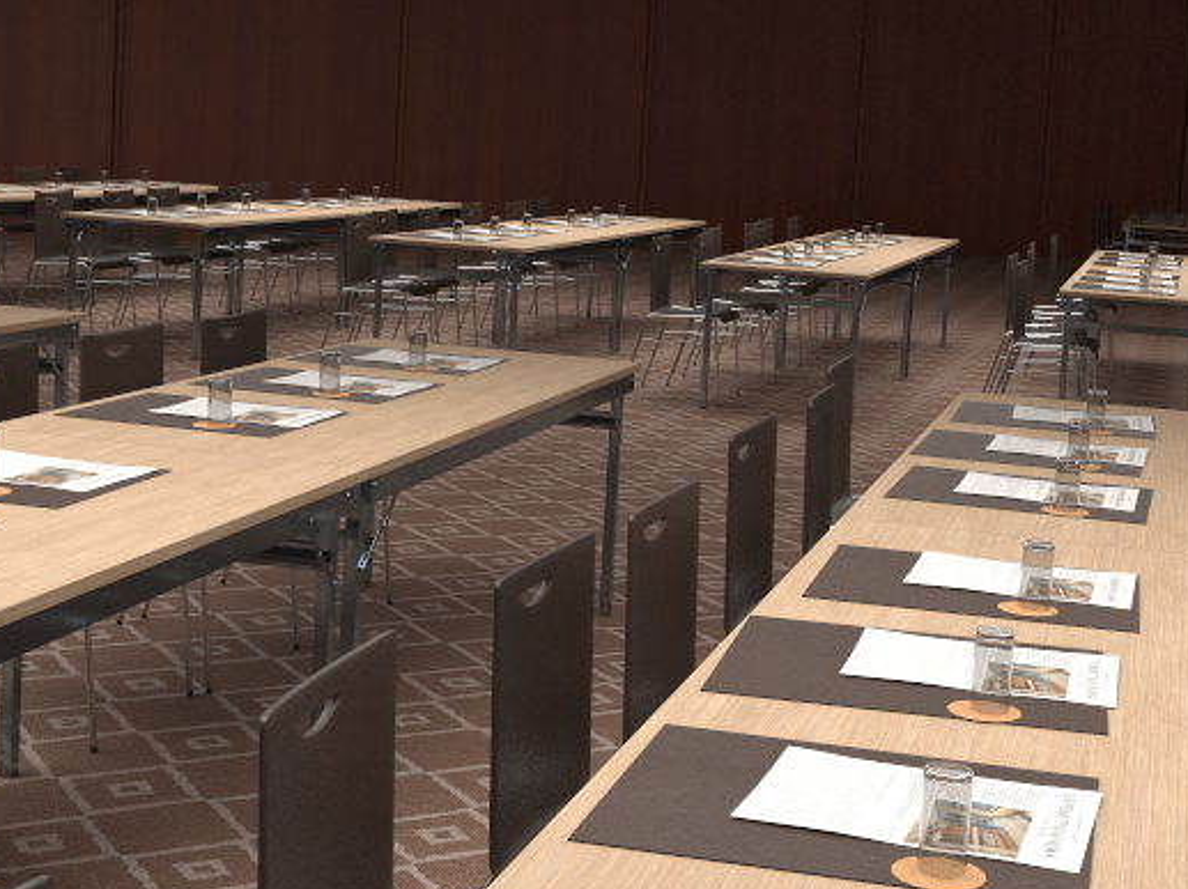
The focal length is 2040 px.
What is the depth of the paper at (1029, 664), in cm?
308.1
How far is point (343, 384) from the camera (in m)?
5.72
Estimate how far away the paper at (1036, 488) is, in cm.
465.3
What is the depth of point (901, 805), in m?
2.42
